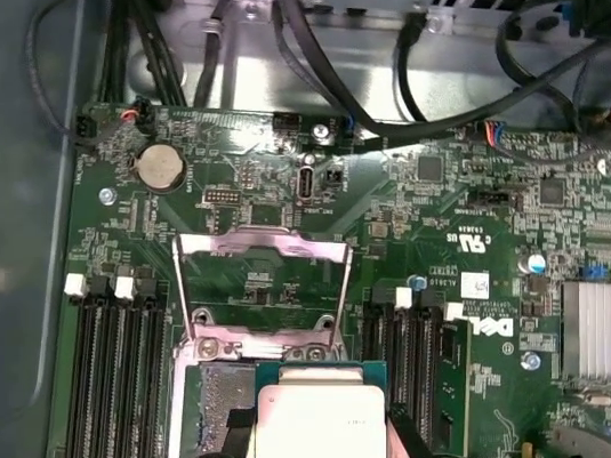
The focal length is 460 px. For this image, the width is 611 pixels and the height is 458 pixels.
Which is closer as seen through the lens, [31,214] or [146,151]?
[31,214]

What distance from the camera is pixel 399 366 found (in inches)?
7.75

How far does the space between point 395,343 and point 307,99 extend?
0.407 ft

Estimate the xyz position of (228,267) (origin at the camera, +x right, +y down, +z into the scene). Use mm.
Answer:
(-34, 17, 202)

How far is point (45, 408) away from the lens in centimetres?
18.8

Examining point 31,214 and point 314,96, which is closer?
point 31,214

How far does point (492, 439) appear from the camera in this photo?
199 mm

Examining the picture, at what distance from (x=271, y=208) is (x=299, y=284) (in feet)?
0.121

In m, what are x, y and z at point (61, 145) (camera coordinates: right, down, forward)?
(-0.106, -0.036, 0.195)

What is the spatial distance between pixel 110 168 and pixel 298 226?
0.090 meters

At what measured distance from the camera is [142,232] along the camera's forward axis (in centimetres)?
20.2

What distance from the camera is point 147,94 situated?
22.6 centimetres

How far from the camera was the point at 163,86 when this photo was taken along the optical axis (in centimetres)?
21.9

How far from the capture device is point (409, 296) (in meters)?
0.186

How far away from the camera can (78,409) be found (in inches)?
7.45

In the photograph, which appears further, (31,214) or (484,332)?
(484,332)

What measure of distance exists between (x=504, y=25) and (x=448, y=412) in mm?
173

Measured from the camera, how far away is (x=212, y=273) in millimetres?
201

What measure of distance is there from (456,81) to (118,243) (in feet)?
0.598

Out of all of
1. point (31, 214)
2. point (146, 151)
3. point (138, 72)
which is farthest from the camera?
point (138, 72)

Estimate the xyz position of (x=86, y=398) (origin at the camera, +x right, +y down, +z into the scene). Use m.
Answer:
(-0.094, 0.073, 0.190)

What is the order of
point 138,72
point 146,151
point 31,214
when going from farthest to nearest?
point 138,72, point 146,151, point 31,214

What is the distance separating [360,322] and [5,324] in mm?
140
